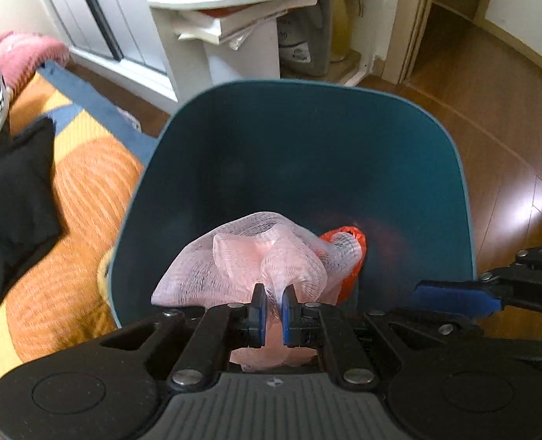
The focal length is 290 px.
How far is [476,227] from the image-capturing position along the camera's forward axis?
0.644m

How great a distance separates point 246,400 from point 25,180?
0.341m

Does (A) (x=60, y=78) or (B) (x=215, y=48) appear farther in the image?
(B) (x=215, y=48)

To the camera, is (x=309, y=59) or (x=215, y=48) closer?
(x=215, y=48)

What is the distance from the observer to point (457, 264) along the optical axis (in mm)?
165

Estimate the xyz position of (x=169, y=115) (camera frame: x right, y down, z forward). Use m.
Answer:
(-0.323, -0.334, 0.858)

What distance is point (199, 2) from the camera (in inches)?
15.63

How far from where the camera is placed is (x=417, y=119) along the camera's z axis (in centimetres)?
21.4

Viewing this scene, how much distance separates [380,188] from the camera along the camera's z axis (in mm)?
303

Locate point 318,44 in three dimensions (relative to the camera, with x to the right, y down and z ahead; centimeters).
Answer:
(12.5, -46.8, 67.7)

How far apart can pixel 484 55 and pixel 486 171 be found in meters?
0.827

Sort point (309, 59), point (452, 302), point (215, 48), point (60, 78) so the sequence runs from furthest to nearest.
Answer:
point (309, 59) → point (215, 48) → point (60, 78) → point (452, 302)

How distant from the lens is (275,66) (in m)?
0.676

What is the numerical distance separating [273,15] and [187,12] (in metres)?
0.181

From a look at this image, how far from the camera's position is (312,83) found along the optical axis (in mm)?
229

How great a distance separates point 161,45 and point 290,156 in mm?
496

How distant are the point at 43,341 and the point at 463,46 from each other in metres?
1.721

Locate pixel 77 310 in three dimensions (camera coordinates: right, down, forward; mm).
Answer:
(-192, 89, 234)

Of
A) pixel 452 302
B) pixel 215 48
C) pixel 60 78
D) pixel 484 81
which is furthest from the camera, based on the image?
pixel 484 81

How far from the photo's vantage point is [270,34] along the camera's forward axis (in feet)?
1.893

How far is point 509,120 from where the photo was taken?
800 mm

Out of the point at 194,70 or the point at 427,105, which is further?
the point at 427,105

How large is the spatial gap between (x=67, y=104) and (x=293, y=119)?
0.336 metres
